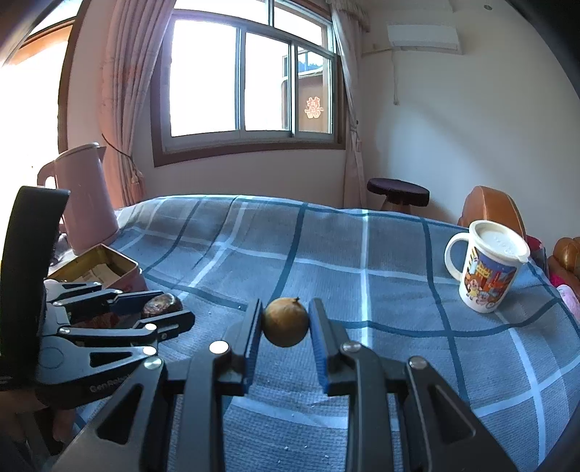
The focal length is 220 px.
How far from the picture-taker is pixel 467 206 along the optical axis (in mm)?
1268

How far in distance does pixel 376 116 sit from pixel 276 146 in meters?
1.391

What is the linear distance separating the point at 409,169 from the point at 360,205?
704 millimetres

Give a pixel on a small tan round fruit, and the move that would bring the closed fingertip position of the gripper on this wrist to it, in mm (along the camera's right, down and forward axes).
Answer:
[285,322], offset (0, 1, -22)

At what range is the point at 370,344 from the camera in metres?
0.177

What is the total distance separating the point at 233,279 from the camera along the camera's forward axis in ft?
0.913

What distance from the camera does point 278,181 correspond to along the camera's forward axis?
1705 millimetres

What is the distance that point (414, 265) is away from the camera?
11.13 inches

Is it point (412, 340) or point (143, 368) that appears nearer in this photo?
point (143, 368)

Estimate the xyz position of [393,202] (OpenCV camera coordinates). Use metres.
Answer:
(0.999, -0.413, 1.799)

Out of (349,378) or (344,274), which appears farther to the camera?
(344,274)

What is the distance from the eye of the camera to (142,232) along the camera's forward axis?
1.298ft

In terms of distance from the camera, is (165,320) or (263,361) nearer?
(165,320)

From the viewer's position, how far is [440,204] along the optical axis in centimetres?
187.6

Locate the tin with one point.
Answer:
(124, 272)

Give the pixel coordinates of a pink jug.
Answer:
(88, 198)

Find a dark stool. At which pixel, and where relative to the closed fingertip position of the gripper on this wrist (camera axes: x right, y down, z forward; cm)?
[398,192], offset (99.9, -52.4, 156.7)

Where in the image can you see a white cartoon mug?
[487,267]

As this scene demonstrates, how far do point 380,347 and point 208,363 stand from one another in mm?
166

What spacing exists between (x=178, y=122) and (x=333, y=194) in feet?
5.582

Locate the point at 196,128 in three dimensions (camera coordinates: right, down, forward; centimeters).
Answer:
(-54.8, -75.8, 118.0)

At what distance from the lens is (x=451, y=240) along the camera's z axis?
0.789 ft
